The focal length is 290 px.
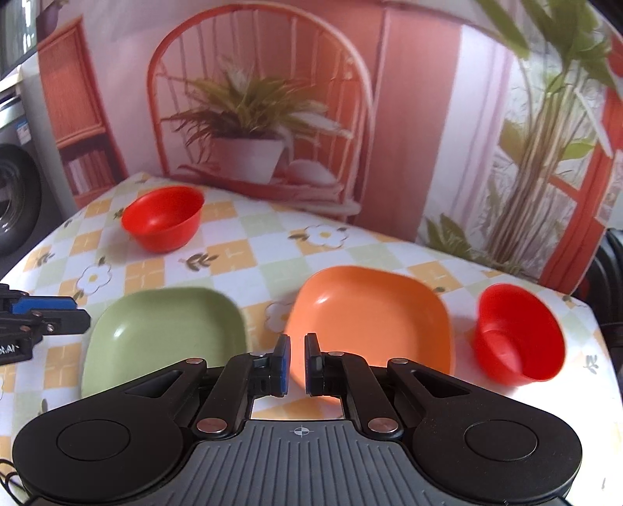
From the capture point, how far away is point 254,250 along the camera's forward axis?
1.210 ft

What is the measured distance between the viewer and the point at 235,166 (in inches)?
20.96

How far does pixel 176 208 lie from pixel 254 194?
19.0 cm

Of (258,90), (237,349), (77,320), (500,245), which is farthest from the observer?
(500,245)

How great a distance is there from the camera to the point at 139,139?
20.45 inches

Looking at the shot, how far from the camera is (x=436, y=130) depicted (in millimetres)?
377

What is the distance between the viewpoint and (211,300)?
0.270m

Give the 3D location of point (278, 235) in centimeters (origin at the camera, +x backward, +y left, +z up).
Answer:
(-39.3, 2.8, 5.1)

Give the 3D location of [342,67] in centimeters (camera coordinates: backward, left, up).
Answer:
(-34.7, -6.3, 30.1)

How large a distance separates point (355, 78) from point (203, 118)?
0.932 ft

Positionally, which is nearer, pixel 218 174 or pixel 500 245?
pixel 500 245

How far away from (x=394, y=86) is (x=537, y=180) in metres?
0.289

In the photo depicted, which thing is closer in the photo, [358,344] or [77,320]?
[77,320]

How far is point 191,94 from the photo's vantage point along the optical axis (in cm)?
42.4

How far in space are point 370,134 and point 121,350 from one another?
45.1cm

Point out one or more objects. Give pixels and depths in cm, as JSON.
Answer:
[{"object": "orange plate", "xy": [373, 311], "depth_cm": 29.2}]

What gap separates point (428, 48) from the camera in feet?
0.936

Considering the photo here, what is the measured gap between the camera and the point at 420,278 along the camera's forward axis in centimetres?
33.6
